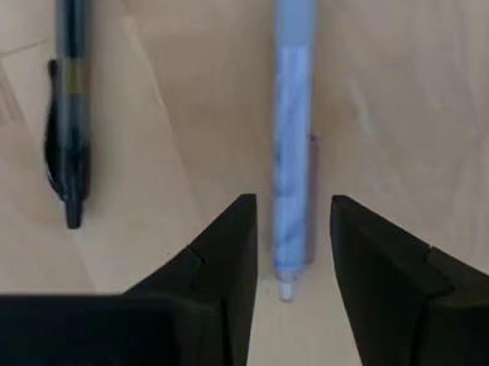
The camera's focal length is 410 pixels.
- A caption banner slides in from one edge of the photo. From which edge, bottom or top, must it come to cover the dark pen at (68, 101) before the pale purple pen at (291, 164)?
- Top.
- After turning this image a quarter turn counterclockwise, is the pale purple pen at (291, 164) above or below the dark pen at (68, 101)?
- Above.
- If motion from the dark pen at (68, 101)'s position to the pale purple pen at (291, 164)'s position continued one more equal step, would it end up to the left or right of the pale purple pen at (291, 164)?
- Right.
